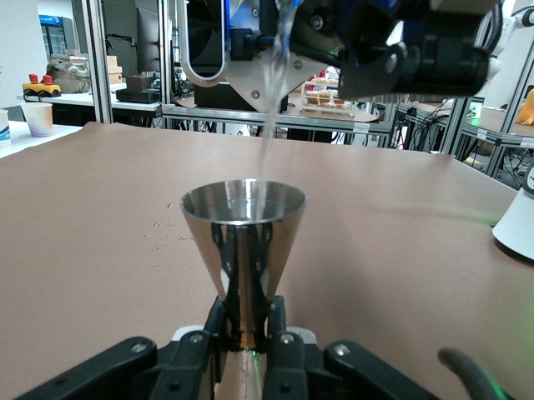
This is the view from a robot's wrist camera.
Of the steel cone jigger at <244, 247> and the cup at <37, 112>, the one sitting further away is the cup.
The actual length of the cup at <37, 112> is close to 0.093m.
